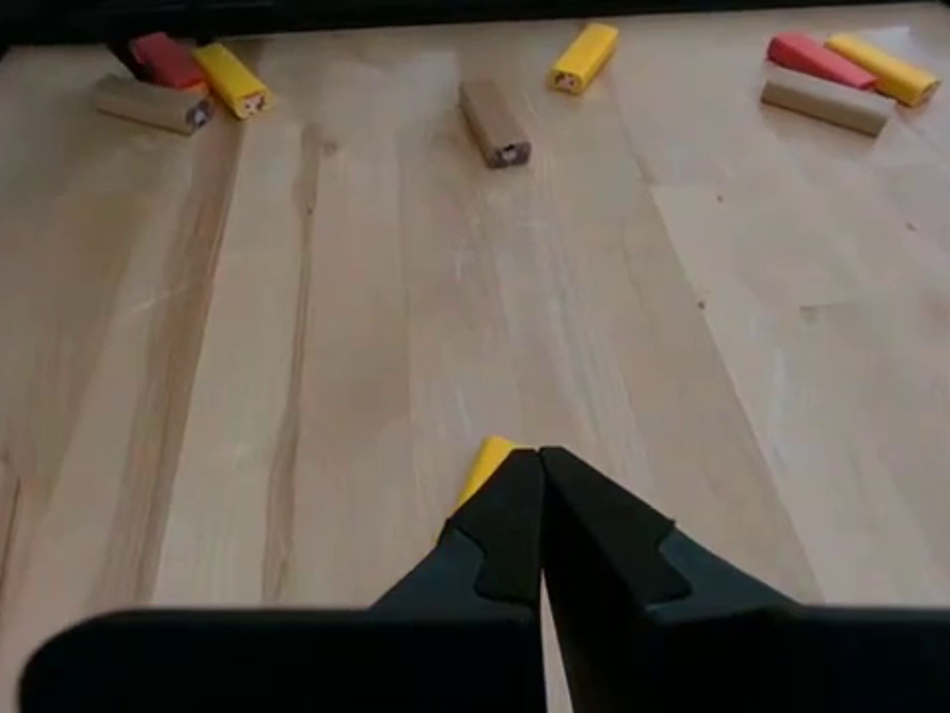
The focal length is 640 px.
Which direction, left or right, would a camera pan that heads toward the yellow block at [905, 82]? Right
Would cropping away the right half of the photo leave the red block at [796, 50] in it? No
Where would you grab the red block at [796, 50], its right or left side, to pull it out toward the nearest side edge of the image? Right
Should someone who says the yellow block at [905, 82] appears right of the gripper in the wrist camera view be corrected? No
